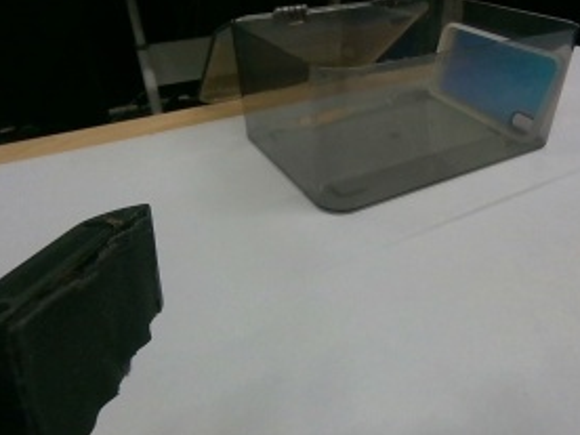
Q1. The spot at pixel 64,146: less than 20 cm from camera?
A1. no

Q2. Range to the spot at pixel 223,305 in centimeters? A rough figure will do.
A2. 25

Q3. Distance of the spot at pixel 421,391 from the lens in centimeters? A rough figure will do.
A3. 19

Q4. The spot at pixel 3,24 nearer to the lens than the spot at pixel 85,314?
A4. no

